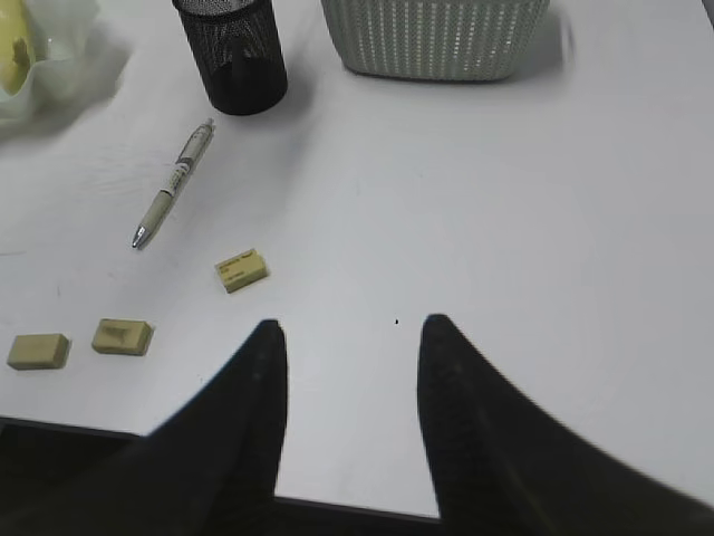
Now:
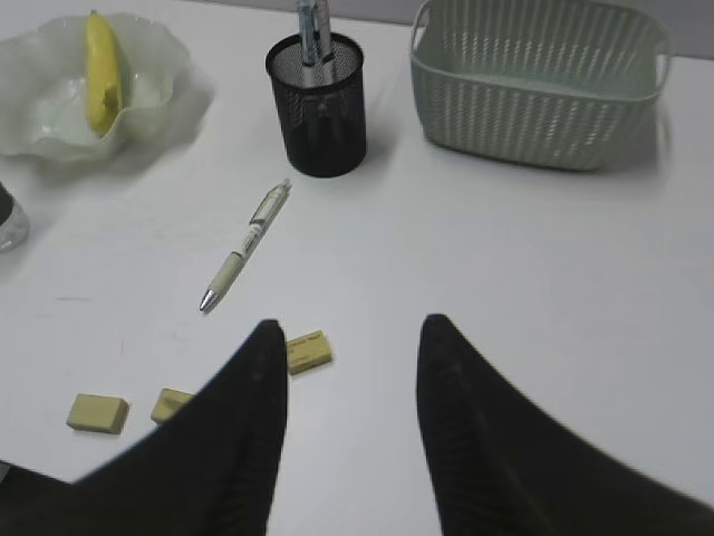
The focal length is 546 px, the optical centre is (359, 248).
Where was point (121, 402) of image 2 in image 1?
[60, 337]
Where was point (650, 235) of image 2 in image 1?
[560, 129]
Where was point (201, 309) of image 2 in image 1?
[134, 246]
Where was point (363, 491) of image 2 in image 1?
[306, 384]
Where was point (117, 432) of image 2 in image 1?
[60, 366]
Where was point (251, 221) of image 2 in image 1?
[178, 161]
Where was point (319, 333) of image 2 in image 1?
[252, 251]
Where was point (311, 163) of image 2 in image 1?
[233, 103]
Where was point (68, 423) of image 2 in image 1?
[9, 364]
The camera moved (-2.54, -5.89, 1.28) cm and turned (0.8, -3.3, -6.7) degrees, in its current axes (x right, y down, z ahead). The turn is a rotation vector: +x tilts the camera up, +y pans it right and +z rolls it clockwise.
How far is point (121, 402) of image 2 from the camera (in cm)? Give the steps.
Match in image 1: (60, 337)
Lens distortion: small
Corrected for the turn = (60, 337) rotated by (-0.8, 3.3, 6.7) degrees = (91, 309)
Shift in y = 309 - 402 = -93 px
Pixels from centre = 309 - 248 = 61 px
Depth = (focal length * move down - pixels from centre * move ahead) / shift = (546 * (-5.89) - 61 * 1.28) / (-93) = (-3215.94 - 78.08) / (-93) = -3294.02 / (-93) = 35.4 cm
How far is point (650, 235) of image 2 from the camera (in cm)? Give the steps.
Match in image 1: (560, 129)
Lens distortion: small
Corrected for the turn = (560, 129) rotated by (-0.8, 3.3, 6.7) degrees = (608, 161)
Shift in y = 161 - 235 = -74 px
Pixels from centre = 161 - 248 = -87 px
Depth = (focal length * move down - pixels from centre * move ahead) / shift = (546 * (-5.89) - (-87) * 1.28) / (-74) = (-3215.94 - (-111.36)) / (-74) = -3104.58 / (-74) = 42.0 cm
